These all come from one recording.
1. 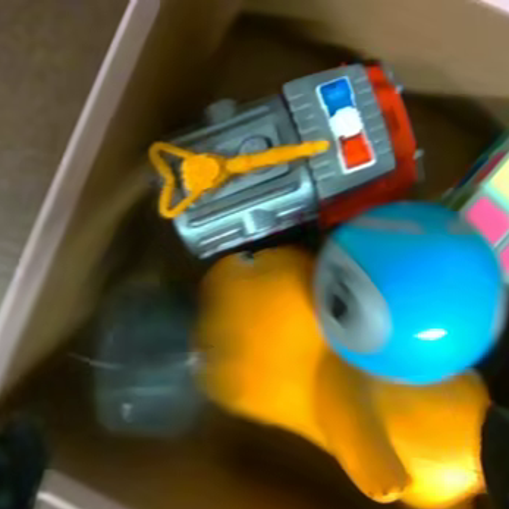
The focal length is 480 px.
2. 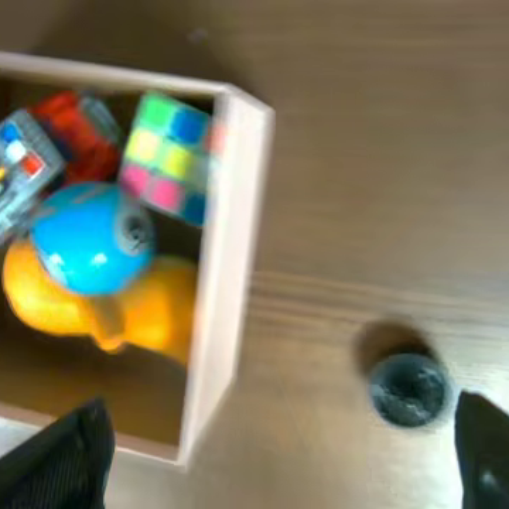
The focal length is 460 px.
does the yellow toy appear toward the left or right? Left
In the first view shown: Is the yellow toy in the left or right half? Right
